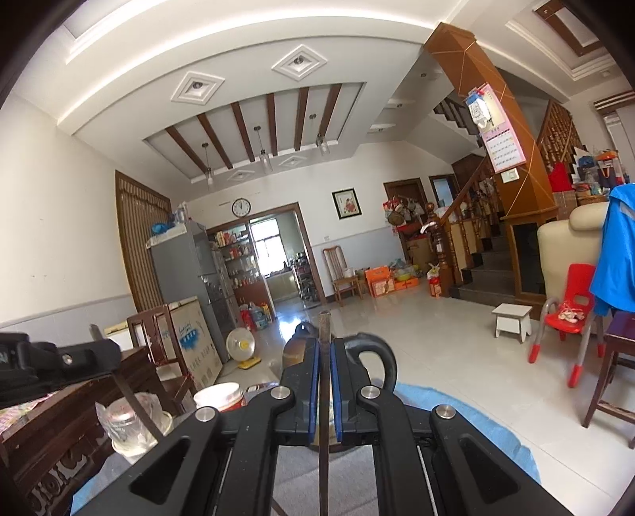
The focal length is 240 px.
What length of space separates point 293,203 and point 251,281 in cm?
169.5

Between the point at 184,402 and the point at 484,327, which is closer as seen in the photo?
the point at 184,402

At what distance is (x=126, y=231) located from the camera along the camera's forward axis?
2.05m

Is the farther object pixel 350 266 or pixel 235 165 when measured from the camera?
pixel 350 266

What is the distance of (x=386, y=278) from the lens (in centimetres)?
419.0

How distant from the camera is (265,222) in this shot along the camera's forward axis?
462.2cm

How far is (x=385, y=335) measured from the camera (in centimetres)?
239.5

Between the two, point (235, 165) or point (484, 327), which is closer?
point (484, 327)

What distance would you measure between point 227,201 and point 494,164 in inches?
169.71

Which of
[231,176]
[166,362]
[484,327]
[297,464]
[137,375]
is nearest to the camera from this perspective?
[297,464]

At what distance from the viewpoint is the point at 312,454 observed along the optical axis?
14.38 inches

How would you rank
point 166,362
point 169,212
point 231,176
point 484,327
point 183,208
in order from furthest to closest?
point 231,176 > point 169,212 > point 183,208 > point 484,327 > point 166,362

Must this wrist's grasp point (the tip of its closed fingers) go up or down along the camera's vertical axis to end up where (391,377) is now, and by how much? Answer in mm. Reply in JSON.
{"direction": "down", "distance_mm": 141}

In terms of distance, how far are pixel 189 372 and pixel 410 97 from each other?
4489mm

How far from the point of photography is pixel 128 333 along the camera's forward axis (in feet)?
4.27

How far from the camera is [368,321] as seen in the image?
2979mm

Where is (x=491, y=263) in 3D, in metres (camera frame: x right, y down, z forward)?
(2.056, -0.193, 2.423)

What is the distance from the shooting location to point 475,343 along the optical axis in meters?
1.57

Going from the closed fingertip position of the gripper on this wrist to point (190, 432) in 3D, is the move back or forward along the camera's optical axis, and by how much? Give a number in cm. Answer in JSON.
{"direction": "back", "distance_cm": 7.6}

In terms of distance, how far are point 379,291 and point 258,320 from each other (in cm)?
215.1

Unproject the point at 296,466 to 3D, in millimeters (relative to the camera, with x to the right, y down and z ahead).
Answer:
(-44, 332, 338)

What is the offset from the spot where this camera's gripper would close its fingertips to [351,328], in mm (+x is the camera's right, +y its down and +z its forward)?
(370, 557, 2816)

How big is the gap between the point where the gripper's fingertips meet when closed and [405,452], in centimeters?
8.0

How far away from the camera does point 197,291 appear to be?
102.65 inches

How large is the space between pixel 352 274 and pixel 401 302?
1.29 metres

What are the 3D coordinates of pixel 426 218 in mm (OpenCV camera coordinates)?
(2316, -1352, 4926)

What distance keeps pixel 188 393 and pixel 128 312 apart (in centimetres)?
126.5
